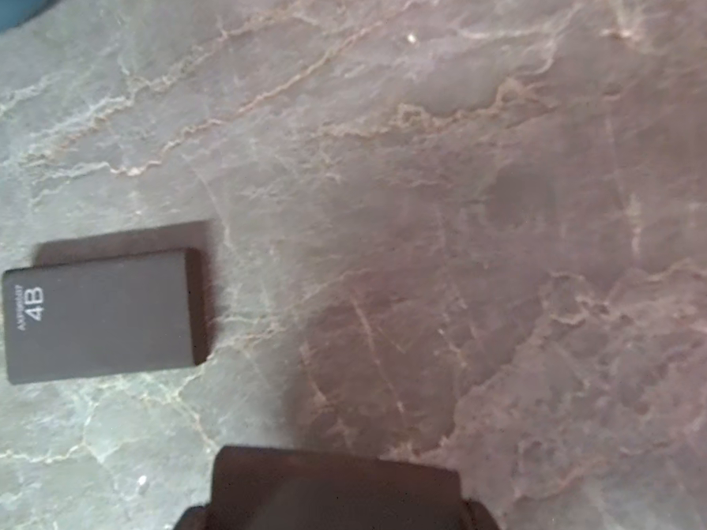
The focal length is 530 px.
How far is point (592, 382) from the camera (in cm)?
11.6
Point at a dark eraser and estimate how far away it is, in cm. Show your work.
Pixel: (105, 317)
Opposite edges: (4, 326), (202, 306)
Size in the image = √((202 - 4)² + (326 - 306)²) = 199 px
True size ≈ 4.6 cm
Distance = focal length × true size / size in the image = 530 × 4.6 / 199 = 12.3 cm
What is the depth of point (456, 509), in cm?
9.0
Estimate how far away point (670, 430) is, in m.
0.11
